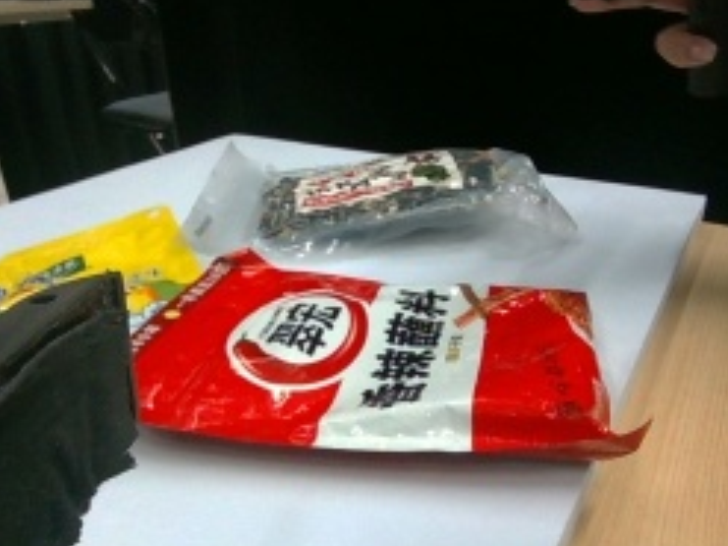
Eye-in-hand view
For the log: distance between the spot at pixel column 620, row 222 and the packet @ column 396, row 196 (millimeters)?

Around 169 millimeters.

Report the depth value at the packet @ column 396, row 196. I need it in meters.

It's about 0.432 meters away.

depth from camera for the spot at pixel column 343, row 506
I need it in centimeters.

The spot at pixel column 343, row 506 sits about 22.6 centimeters away.

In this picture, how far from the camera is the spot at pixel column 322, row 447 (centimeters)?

Its depth is about 24.0 centimeters.

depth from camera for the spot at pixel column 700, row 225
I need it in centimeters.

Depth: 49.5 centimeters.

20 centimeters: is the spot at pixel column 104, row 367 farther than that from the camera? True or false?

False

